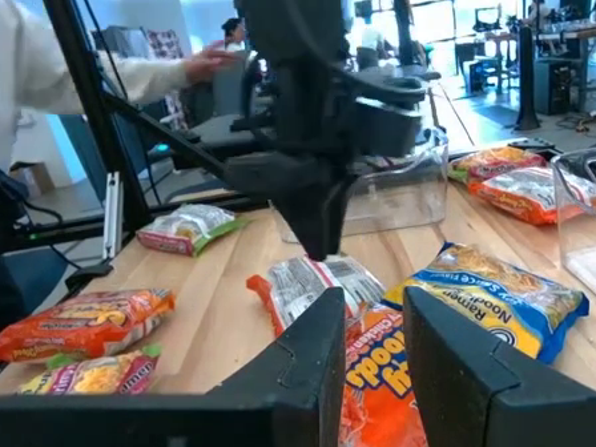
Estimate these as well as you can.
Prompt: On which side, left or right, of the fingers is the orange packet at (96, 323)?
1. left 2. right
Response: 1. left

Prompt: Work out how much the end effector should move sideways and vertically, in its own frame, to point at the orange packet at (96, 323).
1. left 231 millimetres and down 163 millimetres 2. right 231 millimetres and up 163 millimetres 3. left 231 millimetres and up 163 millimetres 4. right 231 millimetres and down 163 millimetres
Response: 1. left 231 millimetres and down 163 millimetres

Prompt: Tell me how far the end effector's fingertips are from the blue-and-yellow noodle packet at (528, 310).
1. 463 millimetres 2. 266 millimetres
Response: 2. 266 millimetres

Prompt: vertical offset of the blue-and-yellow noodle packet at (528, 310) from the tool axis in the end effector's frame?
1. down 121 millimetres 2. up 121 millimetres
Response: 1. down 121 millimetres

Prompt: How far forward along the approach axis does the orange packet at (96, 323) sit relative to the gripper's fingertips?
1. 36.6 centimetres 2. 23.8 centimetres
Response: 2. 23.8 centimetres

